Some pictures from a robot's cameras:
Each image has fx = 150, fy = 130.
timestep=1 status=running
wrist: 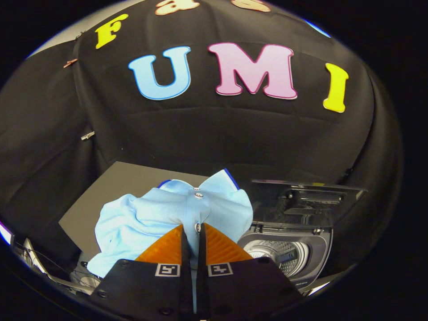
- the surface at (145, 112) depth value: 29.5 in
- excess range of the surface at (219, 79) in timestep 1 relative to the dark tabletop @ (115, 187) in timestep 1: 9.1 in
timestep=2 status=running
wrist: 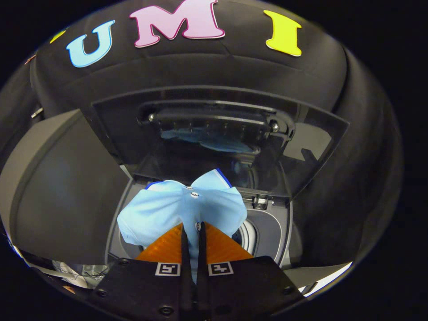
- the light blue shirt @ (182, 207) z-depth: 5.9 in
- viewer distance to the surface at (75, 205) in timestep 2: 6.1 in
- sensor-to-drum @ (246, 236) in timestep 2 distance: 10.5 in
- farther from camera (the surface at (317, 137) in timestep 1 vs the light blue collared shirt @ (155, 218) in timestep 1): the surface at (317, 137) in timestep 1
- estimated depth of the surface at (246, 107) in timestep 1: 25.5 in
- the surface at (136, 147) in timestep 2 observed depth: 9.2 in
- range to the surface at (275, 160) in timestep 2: 8.0 in
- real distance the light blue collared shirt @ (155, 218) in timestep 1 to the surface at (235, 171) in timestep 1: 32.3 in
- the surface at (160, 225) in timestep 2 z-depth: 5.3 in
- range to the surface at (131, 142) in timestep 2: 8.9 in
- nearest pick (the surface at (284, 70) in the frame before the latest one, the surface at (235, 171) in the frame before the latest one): the surface at (284, 70) in the frame before the latest one
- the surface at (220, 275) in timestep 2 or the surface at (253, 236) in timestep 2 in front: the surface at (220, 275) in timestep 2
